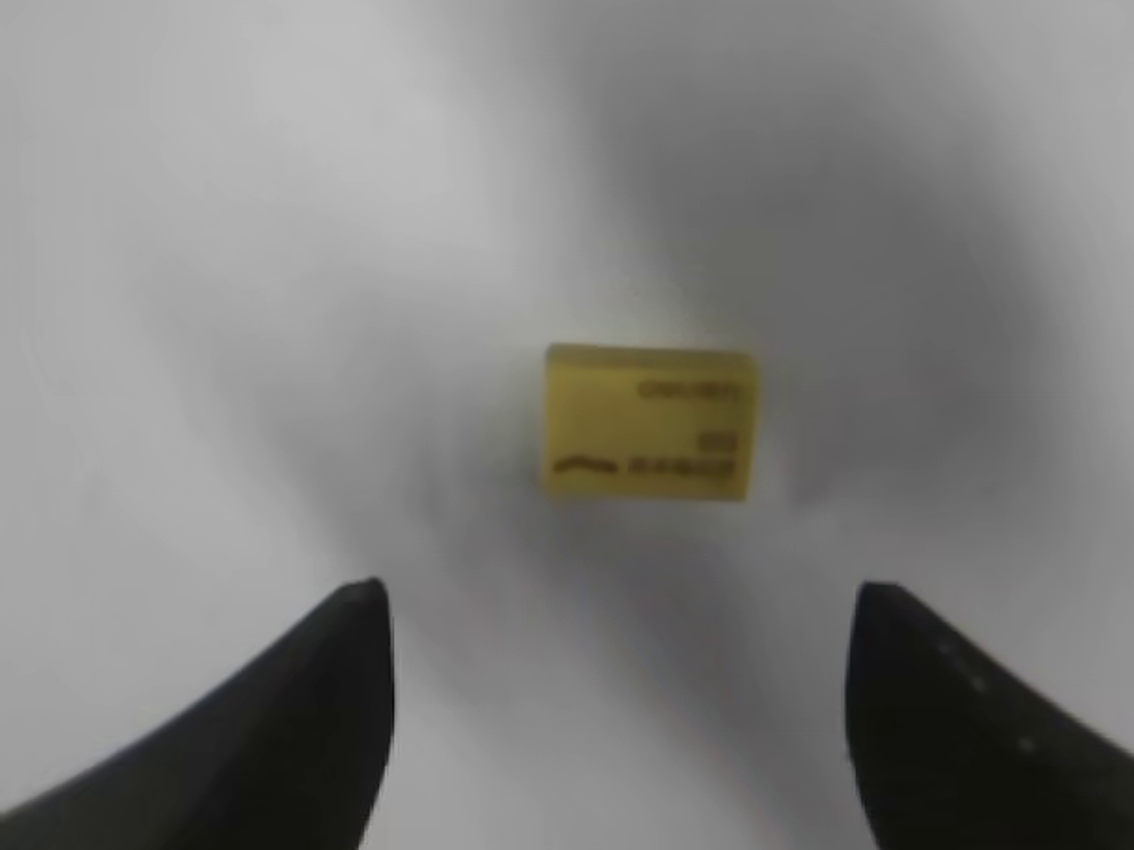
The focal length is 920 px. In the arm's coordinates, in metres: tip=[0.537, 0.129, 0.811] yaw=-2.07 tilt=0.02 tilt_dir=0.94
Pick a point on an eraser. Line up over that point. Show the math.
Eraser: at (641, 423)
Going straight down, the gripper lands at: (619, 531)
Error right in the image ≈ 0.004 m
Error up in the image ≈ 0.025 m
Image right, in the arm's axes = (cos(yaw), sin(yaw)) = (cos(-2.07), sin(-2.07)) = (-0.479, -0.878)
Image up, in the arm's axes = (-sin(yaw), cos(yaw)) = (0.878, -0.479)
Move = error right × image right + error up × image up = 0.004 × (-0.479, -0.878) + 0.025 × (0.878, -0.479) = (0.020, -0.015) m
New position = tip + move = (0.537, 0.129) + (0.020, -0.015) = (0.557, 0.114) m
Distance to move = √(0.020² + (-0.015)²) = 0.025 m
Lined up already (within 0.02 m)? 0.025 ≥ 0.02, so no
